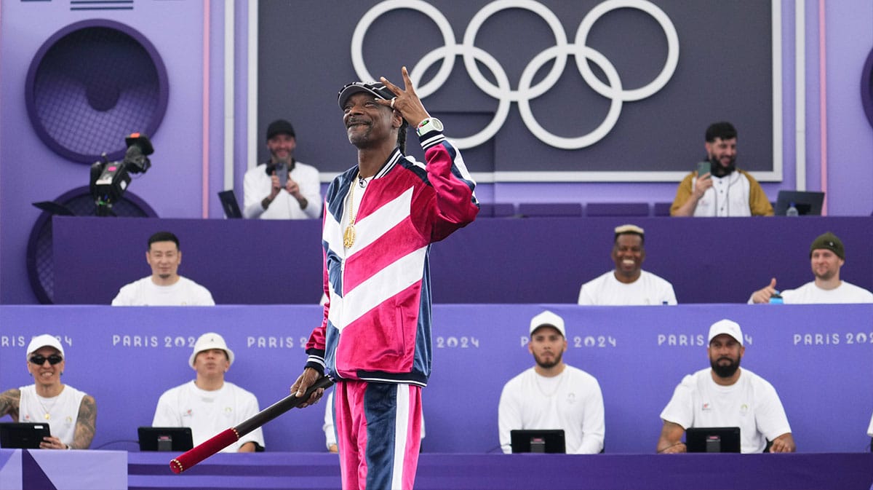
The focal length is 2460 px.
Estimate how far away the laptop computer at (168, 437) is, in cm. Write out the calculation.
Edges: (138, 438), (193, 439)
Physical span ≈ 30.0 cm
Span in the image = √((193 - 138)² + (439 - 438)²) = 55 px
Distance from the camera = focal length × physical span / span in the image = 2460 × 30.0 / 55 = 1341.8 cm
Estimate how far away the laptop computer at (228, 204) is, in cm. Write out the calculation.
Edges: (225, 190), (235, 218)
Physical span ≈ 23.1 cm
Span in the image = √((235 - 225)² + (218 - 190)²) = 30 px
Distance from the camera = focal length × physical span / span in the image = 2460 × 23.1 / 30 = 1894.2 cm
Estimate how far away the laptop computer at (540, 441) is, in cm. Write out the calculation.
Edges: (510, 441), (565, 441)
Physical span ≈ 29.1 cm
Span in the image = 565 - 510 = 55 px
Distance from the camera = focal length × physical span / span in the image = 2460 × 29.1 / 55 = 1301.6 cm
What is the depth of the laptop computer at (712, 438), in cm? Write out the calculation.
Edges: (685, 439), (740, 439)
Physical span ≈ 29.3 cm
Span in the image = 740 - 685 = 55 px
Distance from the camera = focal length × physical span / span in the image = 2460 × 29.3 / 55 = 1310.5 cm
